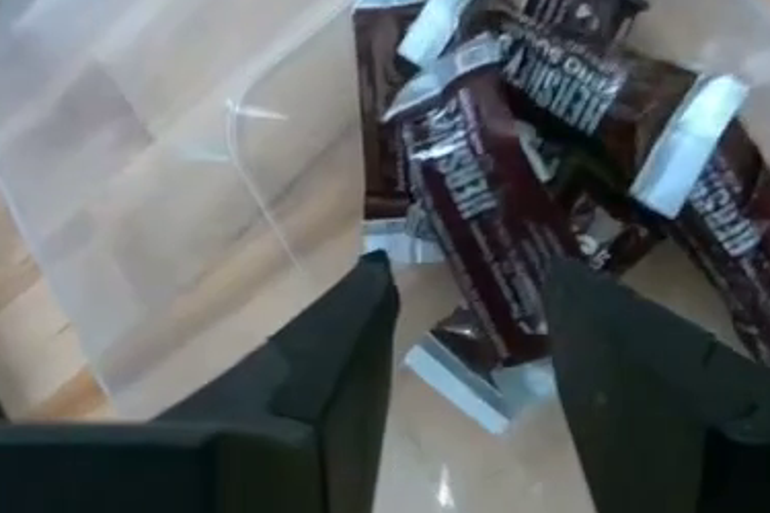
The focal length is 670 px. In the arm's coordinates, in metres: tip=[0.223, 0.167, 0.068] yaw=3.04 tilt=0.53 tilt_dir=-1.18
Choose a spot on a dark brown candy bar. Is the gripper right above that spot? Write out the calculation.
Dark brown candy bar: at (493, 214)
Where the gripper would land: (507, 272)
Offset right in the picture ≈ -0.002 m
Offset up in the picture ≈ 0.013 m
Picture right, in the arm's axes = (cos(yaw), sin(yaw)) = (cos(3.04), sin(3.04)) = (-0.995, 0.101)
Picture up, in the arm's axes = (-sin(yaw), cos(yaw)) = (-0.101, -0.995)
Move = offset right × picture right + offset up × picture up = -0.002 × (-0.995, 0.101) + 0.013 × (-0.101, -0.995) = (0.001, -0.013) m
New position = tip + move = (0.223, 0.167) + (0.001, -0.013) = (0.224, 0.154) m
Distance to move = √(0.001² + (-0.013)²) = 0.013 m
Lined up (within 0.02 m)? 0.013 < 0.02, so yes
